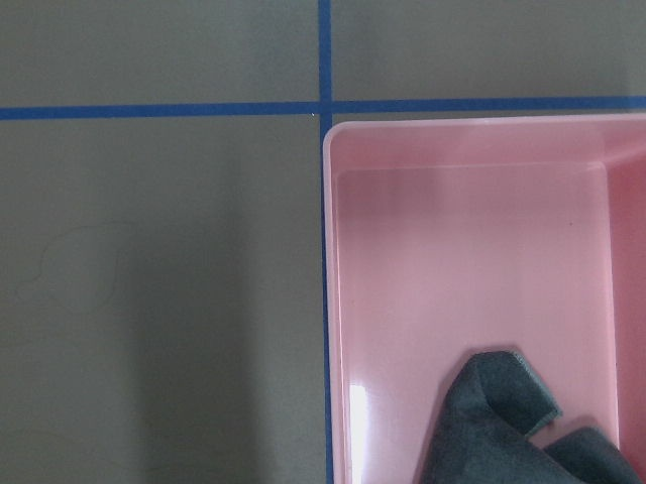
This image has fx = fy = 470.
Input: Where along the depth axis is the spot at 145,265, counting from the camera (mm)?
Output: 376
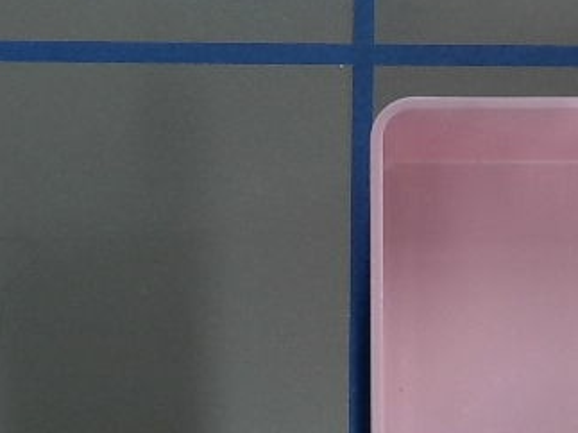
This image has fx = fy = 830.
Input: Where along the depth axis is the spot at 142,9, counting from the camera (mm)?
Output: 399
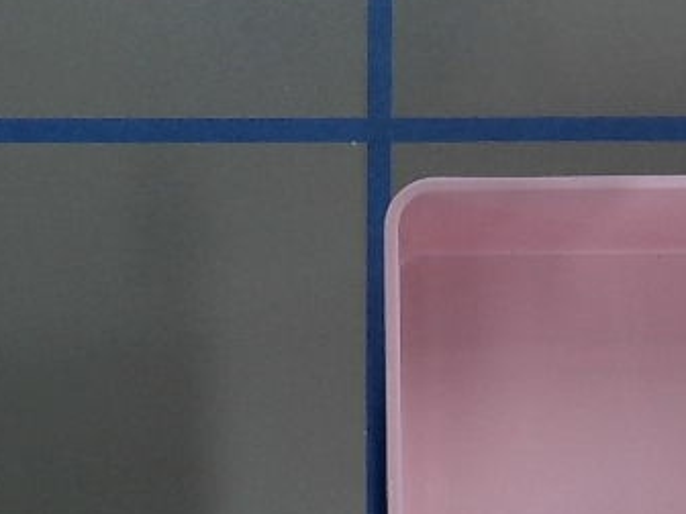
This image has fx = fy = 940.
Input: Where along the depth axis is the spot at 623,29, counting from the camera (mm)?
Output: 405
